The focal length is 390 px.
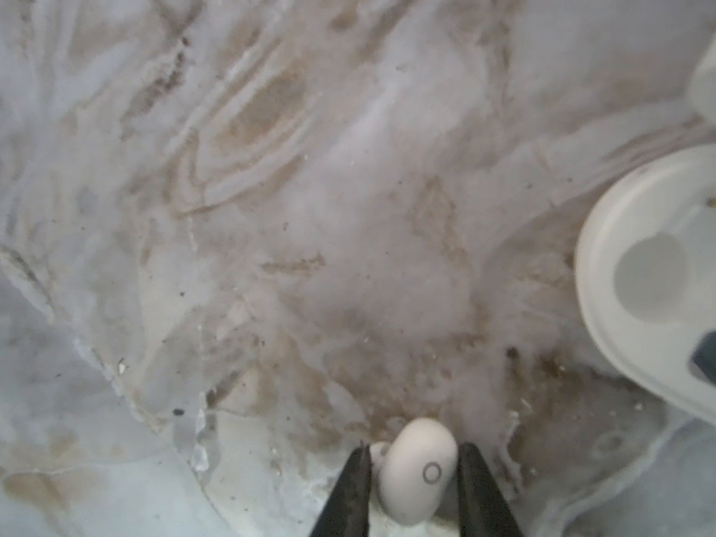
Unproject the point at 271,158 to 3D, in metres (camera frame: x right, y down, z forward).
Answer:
(-0.021, -0.026, 0.101)

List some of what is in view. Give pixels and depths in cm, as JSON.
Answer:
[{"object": "white charging case", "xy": [620, 335], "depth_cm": 6.2}]

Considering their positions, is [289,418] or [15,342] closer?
[289,418]

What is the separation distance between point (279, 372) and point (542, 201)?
8.0 centimetres

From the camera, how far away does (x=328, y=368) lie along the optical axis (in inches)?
4.21

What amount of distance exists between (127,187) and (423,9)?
0.305 feet

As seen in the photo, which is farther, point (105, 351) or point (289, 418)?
point (105, 351)

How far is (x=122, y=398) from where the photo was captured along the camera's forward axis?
13.9cm

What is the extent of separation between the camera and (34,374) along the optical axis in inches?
5.99

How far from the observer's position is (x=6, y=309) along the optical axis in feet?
0.495

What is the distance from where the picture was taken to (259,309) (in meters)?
0.111

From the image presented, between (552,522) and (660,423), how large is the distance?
0.035m

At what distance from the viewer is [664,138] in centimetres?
6.6

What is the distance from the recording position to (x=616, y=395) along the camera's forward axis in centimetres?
8.0

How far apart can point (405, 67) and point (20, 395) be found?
16.8 cm

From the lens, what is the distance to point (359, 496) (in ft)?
0.262

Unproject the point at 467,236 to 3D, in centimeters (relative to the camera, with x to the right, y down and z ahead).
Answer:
(2.5, -0.7, 8.5)

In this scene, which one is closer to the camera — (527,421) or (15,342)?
(527,421)
